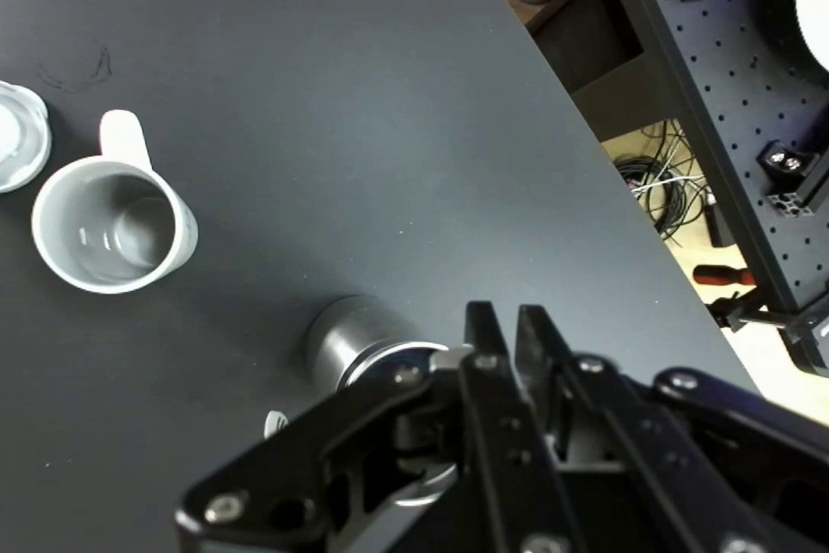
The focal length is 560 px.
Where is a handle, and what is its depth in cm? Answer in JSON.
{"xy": [122, 135], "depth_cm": 37.1}
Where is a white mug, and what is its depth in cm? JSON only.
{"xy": [115, 229], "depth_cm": 45.3}
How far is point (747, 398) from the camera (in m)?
0.115
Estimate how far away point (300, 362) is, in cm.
50.3
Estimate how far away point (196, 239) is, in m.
0.467
